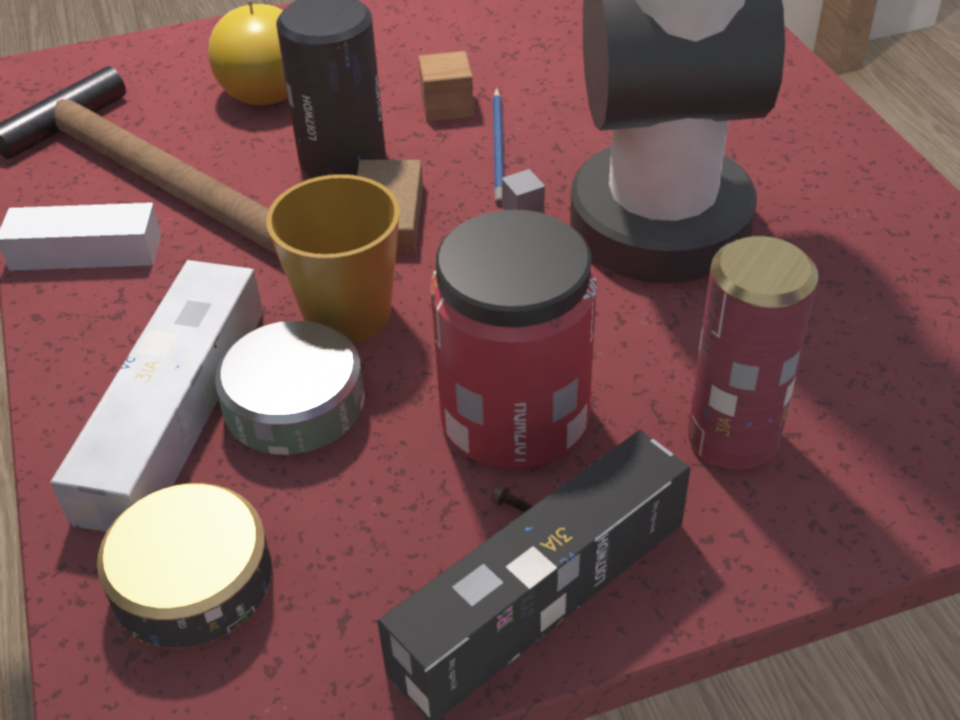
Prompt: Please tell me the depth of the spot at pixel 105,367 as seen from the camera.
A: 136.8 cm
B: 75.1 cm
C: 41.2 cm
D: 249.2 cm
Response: B

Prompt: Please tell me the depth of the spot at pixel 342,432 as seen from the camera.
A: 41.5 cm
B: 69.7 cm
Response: B

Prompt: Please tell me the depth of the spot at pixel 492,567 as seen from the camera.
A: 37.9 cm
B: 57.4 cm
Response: B

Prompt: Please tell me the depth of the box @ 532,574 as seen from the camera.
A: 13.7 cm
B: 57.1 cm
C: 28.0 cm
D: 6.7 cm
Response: B

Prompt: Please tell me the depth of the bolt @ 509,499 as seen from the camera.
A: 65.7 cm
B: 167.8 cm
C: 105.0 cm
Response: A

